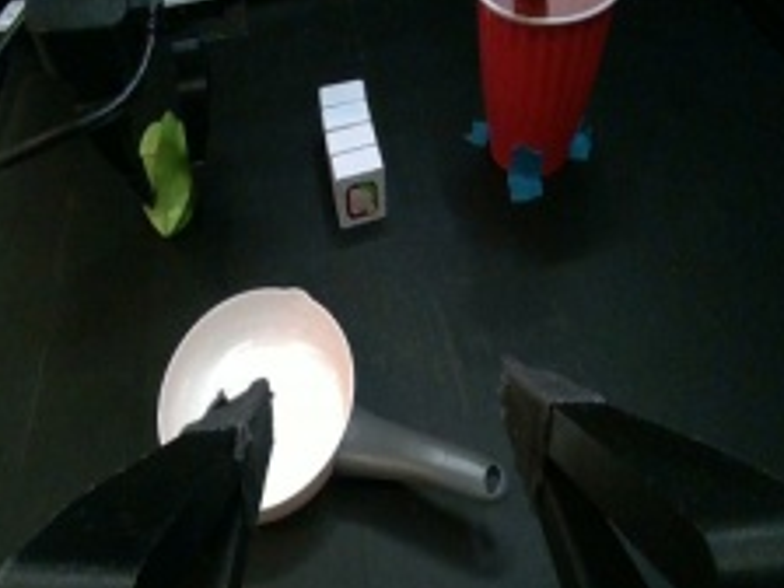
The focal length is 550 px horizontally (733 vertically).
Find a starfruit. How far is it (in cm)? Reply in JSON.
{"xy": [166, 166], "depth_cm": 41.7}
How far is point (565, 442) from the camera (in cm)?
11.1
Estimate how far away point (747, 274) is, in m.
0.373
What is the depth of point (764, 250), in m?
0.382
